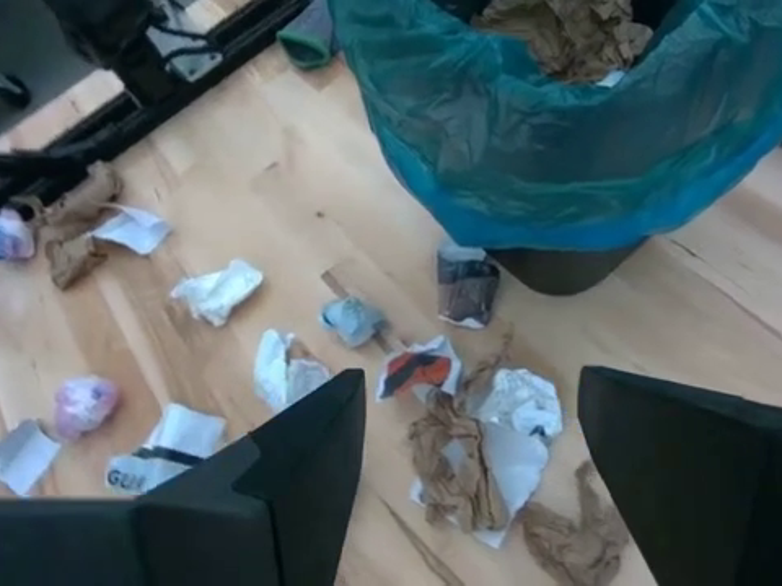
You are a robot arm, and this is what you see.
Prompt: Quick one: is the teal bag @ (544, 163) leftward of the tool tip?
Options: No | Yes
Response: No

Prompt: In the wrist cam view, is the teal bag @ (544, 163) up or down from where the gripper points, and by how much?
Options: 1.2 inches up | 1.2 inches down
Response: 1.2 inches up

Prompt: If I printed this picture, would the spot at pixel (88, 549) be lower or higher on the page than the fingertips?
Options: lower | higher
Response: lower

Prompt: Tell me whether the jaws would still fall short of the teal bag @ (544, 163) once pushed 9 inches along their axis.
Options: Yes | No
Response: No

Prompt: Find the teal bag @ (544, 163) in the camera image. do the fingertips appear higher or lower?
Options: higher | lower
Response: lower

